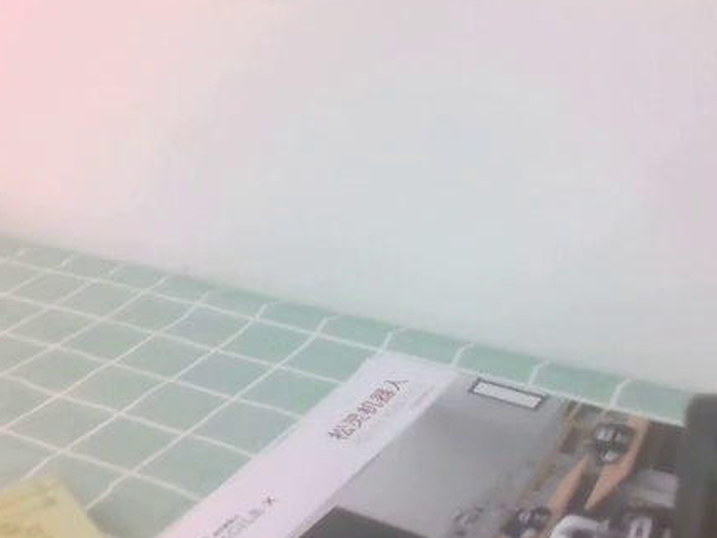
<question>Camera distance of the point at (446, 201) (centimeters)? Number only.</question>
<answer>56.3</answer>
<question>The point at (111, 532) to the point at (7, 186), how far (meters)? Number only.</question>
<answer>0.397</answer>
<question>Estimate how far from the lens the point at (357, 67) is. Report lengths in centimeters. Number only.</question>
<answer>55.9</answer>
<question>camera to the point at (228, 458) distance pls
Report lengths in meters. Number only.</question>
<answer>0.499</answer>
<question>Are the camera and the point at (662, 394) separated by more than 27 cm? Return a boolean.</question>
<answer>True</answer>
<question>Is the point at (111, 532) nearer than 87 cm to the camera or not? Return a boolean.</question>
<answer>True</answer>
